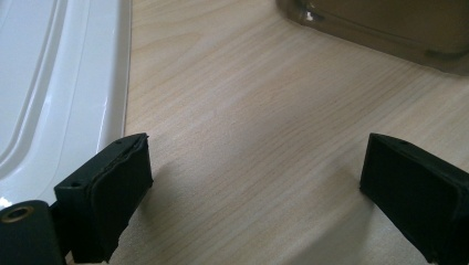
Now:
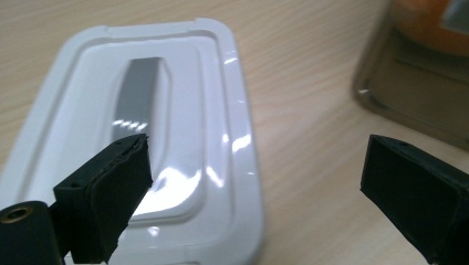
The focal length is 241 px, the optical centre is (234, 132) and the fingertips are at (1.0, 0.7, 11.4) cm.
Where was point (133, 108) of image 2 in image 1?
out of view
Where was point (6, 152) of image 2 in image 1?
out of view
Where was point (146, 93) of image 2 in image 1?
out of view
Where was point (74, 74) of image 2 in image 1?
out of view
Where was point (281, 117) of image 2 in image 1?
[173, 39]
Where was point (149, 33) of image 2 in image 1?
out of view
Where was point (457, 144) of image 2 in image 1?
[411, 57]
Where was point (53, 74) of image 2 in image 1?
out of view
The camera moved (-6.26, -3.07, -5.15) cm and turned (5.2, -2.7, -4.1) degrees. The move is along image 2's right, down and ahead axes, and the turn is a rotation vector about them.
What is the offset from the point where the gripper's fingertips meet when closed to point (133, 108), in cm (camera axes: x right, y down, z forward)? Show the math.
In image 1: out of view, so can't triangulate
Estimated depth ≈ 18.2 cm
Right of the camera = (x - centre x) * depth / focal length = (133 - 234) * 18.2 / 241 = -7.6 cm
Down from the camera = (y - centre y) * depth / focal length = (108 - 132) * 18.2 / 241 = -1.8 cm
From the fingertips = (right, down, depth) - fingertips = (-7.6, -1.8, 18.2) - (1.0, 0.7, 11.4) = (-8.6, -2.5, 6.8) cm
Between the fingers? no
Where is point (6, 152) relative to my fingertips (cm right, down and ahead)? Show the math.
In image 1: out of view, so can't triangulate
Estimated depth ≈ 18.1 cm
Right of the camera ≈ -17.3 cm
Down from the camera ≈ 1.5 cm
From the fingertips = (right, down, depth) - fingertips = (-17.3, 1.5, 18.1) - (1.0, 0.7, 11.4) = (-18.3, 0.8, 6.7) cm
Between the fingers? no
